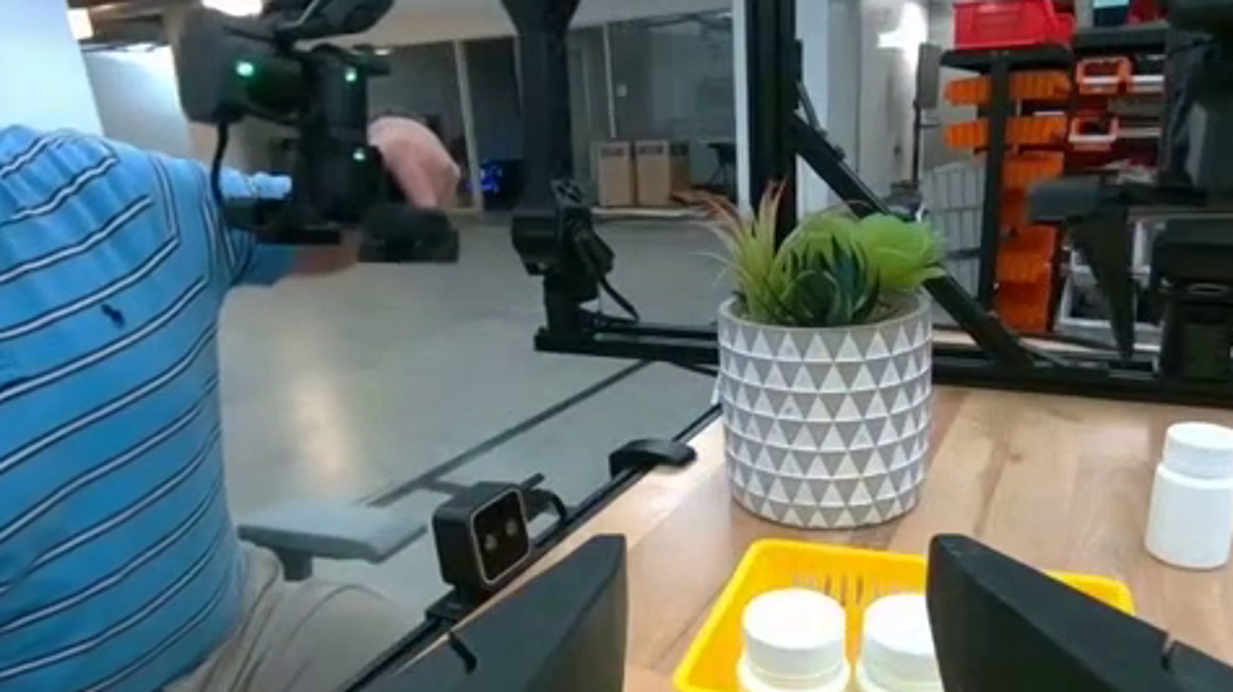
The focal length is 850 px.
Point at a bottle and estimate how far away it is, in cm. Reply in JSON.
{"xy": [1200, 472], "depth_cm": 42.8}
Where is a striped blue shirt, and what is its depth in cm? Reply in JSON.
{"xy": [50, 571], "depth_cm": 50.8}
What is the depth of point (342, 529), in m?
0.99
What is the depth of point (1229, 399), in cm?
65.7
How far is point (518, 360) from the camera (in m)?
3.41
